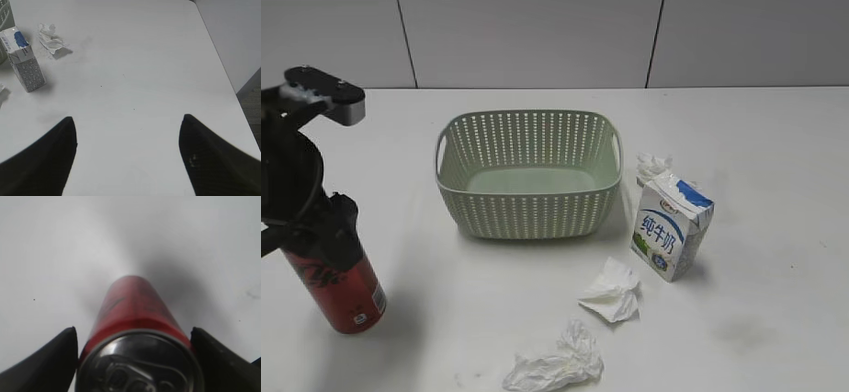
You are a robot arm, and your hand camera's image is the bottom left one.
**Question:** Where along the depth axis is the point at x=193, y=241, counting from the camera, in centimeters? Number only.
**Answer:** 20.6

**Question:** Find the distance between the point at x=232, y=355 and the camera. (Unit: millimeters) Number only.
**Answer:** 90

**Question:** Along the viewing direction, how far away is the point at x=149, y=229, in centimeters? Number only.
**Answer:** 20.4

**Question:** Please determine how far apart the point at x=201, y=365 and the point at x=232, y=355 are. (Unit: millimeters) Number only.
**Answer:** 18

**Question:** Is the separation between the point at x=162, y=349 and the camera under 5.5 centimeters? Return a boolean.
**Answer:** False

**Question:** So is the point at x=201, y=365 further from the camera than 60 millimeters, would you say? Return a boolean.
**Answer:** True

